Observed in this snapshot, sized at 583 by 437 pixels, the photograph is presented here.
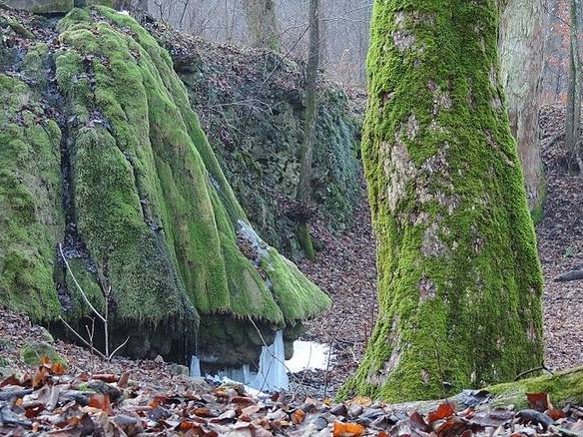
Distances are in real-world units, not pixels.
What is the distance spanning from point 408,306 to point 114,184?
6.50 meters

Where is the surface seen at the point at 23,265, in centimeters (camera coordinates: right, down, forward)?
(-324, 57, 917)

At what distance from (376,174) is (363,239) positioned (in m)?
14.2

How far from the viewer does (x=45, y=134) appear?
34.2 feet

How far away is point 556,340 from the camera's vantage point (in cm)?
1133

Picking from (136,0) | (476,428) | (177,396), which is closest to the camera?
(476,428)

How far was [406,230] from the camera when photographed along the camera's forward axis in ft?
16.0

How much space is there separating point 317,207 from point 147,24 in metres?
6.03

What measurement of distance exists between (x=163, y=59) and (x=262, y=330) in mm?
5534

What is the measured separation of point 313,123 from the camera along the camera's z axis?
17925 mm

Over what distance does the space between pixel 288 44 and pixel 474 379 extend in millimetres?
20234

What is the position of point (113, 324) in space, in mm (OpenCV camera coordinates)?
(-2241, 1337, 9535)

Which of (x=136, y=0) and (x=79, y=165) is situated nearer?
(x=79, y=165)

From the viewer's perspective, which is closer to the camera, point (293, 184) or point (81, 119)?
point (81, 119)

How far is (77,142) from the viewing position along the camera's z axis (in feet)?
34.4

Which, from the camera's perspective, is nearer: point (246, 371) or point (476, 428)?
point (476, 428)

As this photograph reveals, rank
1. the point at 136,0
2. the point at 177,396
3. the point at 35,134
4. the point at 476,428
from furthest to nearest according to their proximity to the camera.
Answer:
the point at 136,0, the point at 35,134, the point at 177,396, the point at 476,428

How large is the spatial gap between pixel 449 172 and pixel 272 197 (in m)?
12.7

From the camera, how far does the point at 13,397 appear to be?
3.69 m

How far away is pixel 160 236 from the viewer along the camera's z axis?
10.4 m

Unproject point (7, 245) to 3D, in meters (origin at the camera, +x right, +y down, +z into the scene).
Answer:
(-3.48, 0.34, 9.29)

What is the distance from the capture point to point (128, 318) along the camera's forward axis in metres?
9.50

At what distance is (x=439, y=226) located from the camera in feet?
15.5
